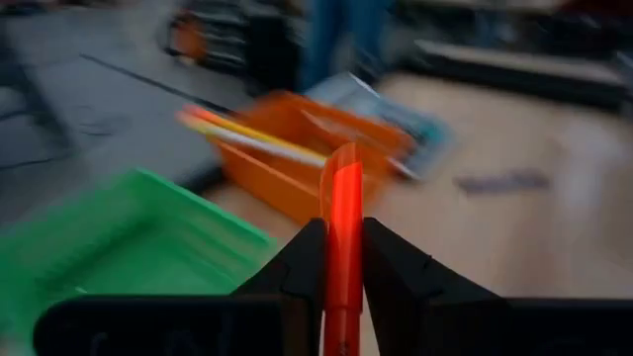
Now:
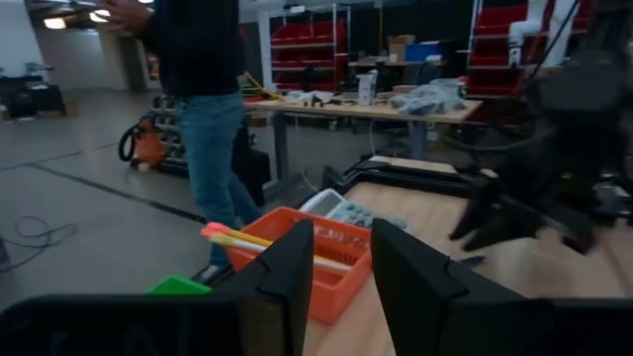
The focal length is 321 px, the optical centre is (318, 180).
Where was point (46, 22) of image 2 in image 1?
out of view
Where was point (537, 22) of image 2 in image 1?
out of view
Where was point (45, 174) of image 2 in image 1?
[98, 66]
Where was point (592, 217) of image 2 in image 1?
out of view
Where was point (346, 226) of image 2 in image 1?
[363, 120]
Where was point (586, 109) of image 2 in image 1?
moved
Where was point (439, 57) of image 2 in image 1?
out of view
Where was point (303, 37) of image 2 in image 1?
out of view
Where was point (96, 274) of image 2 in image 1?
[146, 163]
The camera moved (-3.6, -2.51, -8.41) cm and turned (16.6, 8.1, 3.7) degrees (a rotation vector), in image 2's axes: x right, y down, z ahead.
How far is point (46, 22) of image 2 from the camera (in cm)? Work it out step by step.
In image 1: out of view, so can't triangulate
Estimated depth ≈ 482.8 cm
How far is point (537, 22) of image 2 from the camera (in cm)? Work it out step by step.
In image 1: out of view, so can't triangulate
Estimated depth ≈ 179.0 cm
